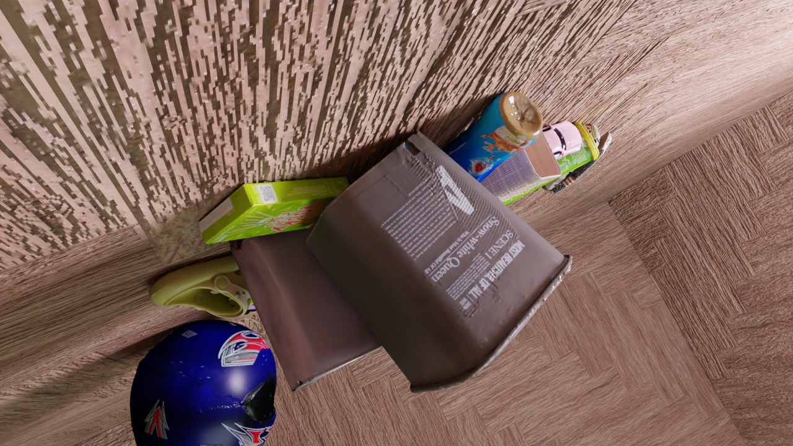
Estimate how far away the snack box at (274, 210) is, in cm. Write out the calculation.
Endpoints: (202, 218), (336, 196)
Actual size: about 14.7 cm
Size in the image = sqrt((336 - 202)^2 + (218 - 196)^2) = 136 px
Focal length: about 570 px
Depth = focal length * actual size / size in the image = 570 * 14.7 / 136 = 61.6 cm
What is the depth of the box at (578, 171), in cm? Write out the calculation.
Endpoints: (589, 123), (556, 192)
Actual size: about 14.1 cm
Size in the image = sqrt((589 - 556)^2 + (192 - 123)^2) = 76 px
Depth = focal length * actual size / size in the image = 570 * 14.1 / 76 = 105.8 cm
